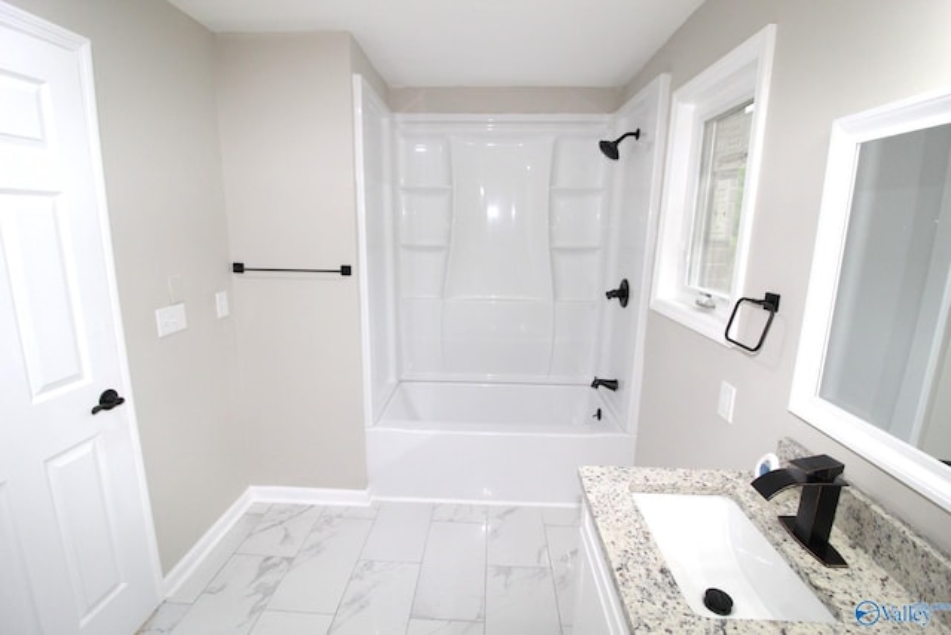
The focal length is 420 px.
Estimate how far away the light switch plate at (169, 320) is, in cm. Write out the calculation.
Endpoints: (155, 323), (187, 316)
Physical size ~ 13.2 cm
Apparent size = sqrt((187 - 155)**2 + (323 - 316)**2) = 33 px
Depth = focal length * physical size / apparent size = 420 * 13.2 / 33 = 168.0 cm
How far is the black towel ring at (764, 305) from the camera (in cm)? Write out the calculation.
Endpoints: (768, 291), (742, 350)
Physical size ~ 18.5 cm
Apparent size = sqrt((768 - 742)**2 + (350 - 291)**2) = 64 px
Depth = focal length * physical size / apparent size = 420 * 18.5 / 64 = 121.4 cm
